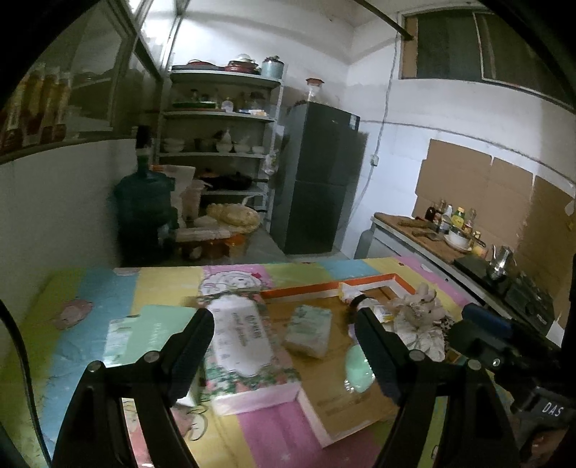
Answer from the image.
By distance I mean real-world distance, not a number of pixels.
Straight-line distance, the spot at (121,262) to the spot at (210,274): 70 cm.
Straight-line distance, the spot at (290,347) to the spot at (201,131): 207 cm.
Straight-line distance, the spot at (188,195) to the spot at (442,151): 180 cm.
In camera coordinates, the spot at (188,195) has a depth of 123 cm.
From the lens, the spot at (277,99) is about 160 cm away.
For the spot at (201,131) versus the spot at (442,151), closer to the camera is the spot at (442,151).
Between the spot at (290,347) and the spot at (210,274), the greater distance from the camera belongs to the spot at (210,274).
Seen from the camera, the spot at (121,262) lies at a depth of 78 cm.
